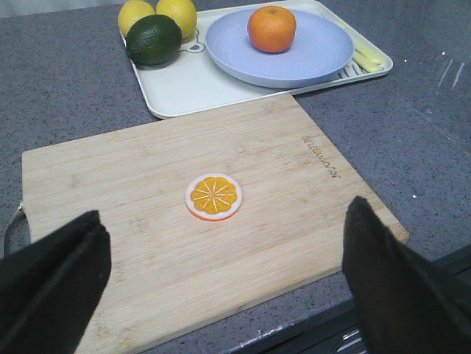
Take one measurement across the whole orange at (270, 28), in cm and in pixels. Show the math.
Actual size ~ 7.0 cm
Endpoints: (248, 24), (294, 33)
Size in the image = sqrt((294 - 248)**2 + (33 - 24)**2) = 47 px
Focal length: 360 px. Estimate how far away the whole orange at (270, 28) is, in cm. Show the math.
Distance = focal length * actual size / size in the image = 360 * 7.0 / 47 = 53.6 cm
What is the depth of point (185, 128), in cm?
42.5
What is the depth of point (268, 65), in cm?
54.8
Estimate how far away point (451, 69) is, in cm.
56.4
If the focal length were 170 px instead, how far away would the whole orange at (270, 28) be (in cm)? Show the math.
Distance = focal length * actual size / size in the image = 170 * 7.0 / 47 = 25.3 cm
